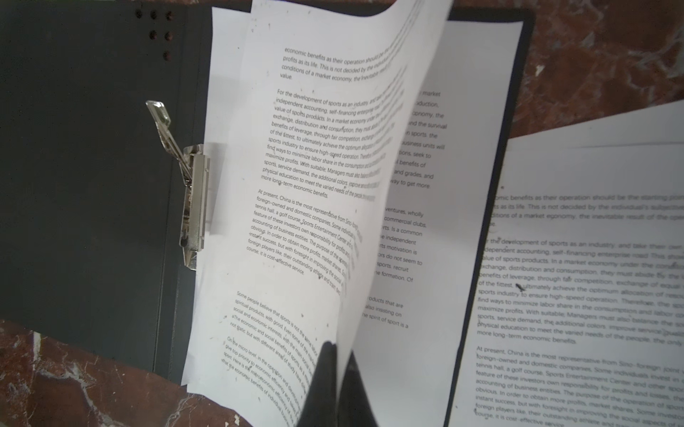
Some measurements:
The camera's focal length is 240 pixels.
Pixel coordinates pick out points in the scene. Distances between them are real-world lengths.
How much is the distance from pixel (152,213) to pixel (77,197)?
It's about 8.8 cm.
From this vantage point, how far off is pixel (584,110)?
Looks like 14.9 cm.
How far away does pixel (152,213) sit from the point where this was shot?
I'd estimate 21.6 cm.
